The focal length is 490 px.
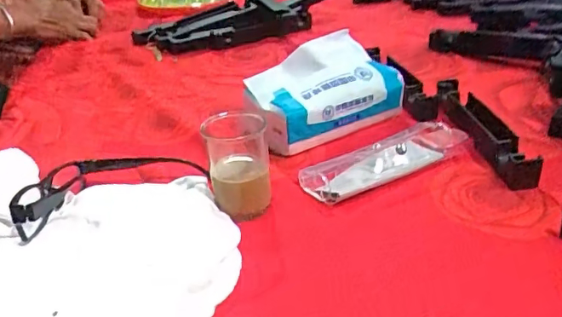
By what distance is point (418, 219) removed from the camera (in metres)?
0.38

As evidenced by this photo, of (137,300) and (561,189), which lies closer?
(137,300)

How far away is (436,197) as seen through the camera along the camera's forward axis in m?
0.41

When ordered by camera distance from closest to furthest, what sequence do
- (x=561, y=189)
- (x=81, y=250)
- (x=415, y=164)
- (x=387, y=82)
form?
(x=81, y=250)
(x=561, y=189)
(x=415, y=164)
(x=387, y=82)

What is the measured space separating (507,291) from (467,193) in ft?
0.36

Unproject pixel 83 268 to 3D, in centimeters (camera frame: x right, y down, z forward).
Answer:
(-13.8, 7.6, 34.1)

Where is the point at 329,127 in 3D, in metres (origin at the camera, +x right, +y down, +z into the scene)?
(0.050, -0.032, 0.501)

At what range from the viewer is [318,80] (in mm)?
501

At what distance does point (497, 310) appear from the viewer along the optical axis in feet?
0.99

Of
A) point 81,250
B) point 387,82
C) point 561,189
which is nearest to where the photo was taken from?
point 81,250

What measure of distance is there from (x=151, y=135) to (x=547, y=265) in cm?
42.9

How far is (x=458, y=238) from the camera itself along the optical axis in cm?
36.4

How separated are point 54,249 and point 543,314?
33.3 centimetres

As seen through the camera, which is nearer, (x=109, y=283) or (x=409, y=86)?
(x=109, y=283)

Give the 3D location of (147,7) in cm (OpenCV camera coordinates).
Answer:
(-28.6, -32.5, 105.1)

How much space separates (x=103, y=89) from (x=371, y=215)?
48.9cm

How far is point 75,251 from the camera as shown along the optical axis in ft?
1.17

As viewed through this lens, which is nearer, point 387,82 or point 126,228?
point 126,228

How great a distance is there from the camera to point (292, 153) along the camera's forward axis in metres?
0.49

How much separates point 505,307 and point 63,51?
2.698ft

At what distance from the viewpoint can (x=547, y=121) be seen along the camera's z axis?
491mm

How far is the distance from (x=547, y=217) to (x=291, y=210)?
0.20 metres

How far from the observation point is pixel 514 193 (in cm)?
40.6
